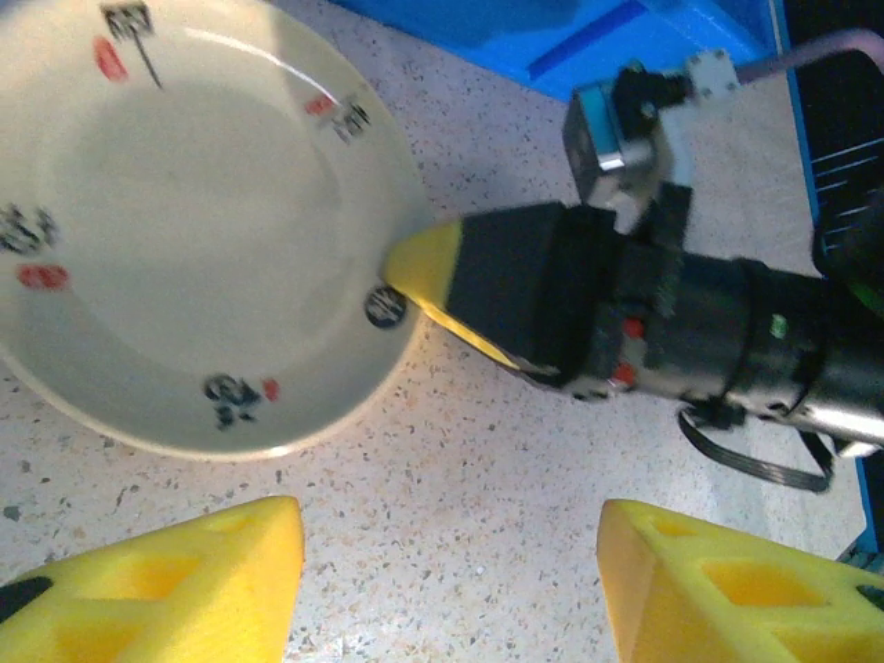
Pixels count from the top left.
how far is the cream plate @ (195, 235) off the gripper centerline, left or right (centimeters)? Tell me briefly.
=> It comes to 9 cm left.
I want to know the distance between the gripper fingertips and the plastic bin @ (580, 42). Measure in centimeters. Tell me briefly.
=> 25 cm, roughly.
Distance from the jaw tips to the cream plate @ (195, 235) along the approach axis (centimeters)? Tell me briefly.
=> 10 cm.
Give the up/down error between the gripper's forward axis and the cream plate @ (195, 235), measured in the wrist camera view. Measure in centimeters. Tell me briefly.
=> Jog 2 cm up.
